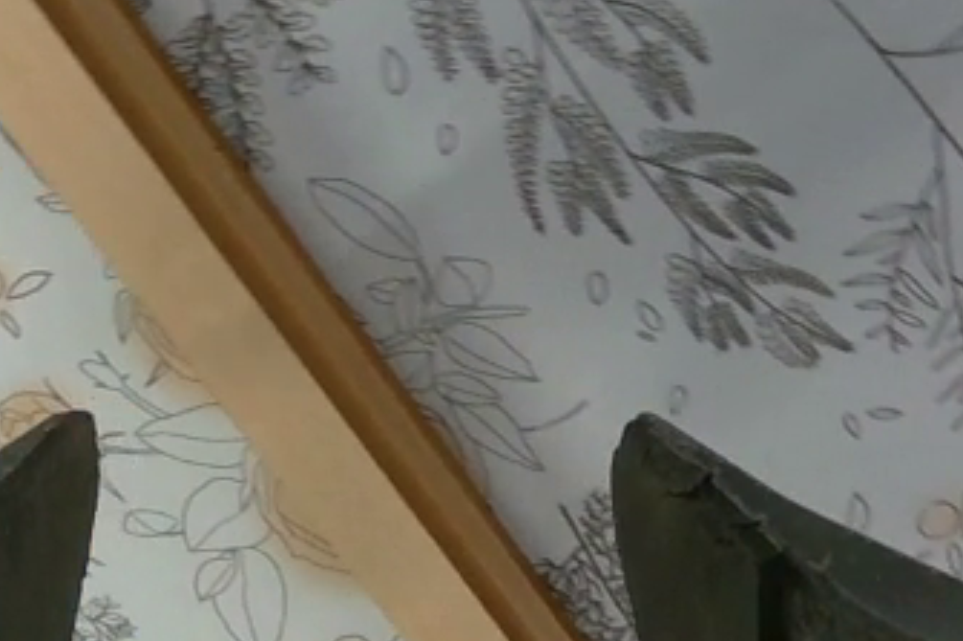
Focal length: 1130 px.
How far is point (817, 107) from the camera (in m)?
0.169
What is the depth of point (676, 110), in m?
0.170
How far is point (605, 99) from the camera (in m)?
0.170
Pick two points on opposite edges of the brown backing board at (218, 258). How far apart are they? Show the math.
Real span: about 2.4 cm
Endpoints: (153, 310), (273, 217)
Span in the image = sqrt((273 - 153)^2 + (310 - 217)^2) = 152 px
